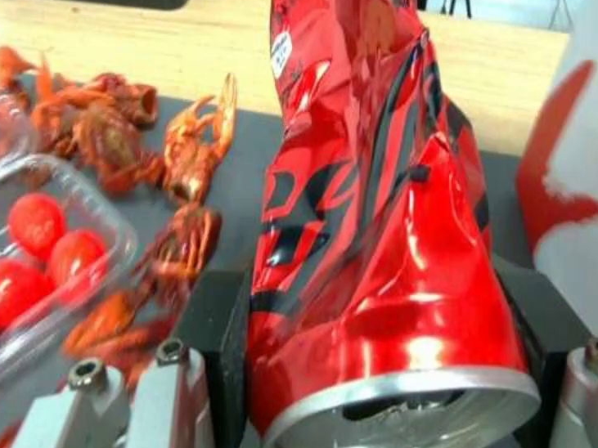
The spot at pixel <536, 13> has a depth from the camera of 222.1 centimeters.
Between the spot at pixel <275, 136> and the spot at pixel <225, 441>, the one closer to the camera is the spot at pixel <225, 441>.
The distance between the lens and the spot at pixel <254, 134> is 33.6 centimeters.
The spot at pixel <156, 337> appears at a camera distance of 19.8 centimeters.
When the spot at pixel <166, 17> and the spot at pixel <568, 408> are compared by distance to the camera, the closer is the spot at pixel <568, 408>.
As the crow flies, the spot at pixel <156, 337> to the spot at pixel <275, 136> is 17.5 centimeters.
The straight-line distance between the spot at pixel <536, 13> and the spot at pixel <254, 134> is 251.3 centimeters.
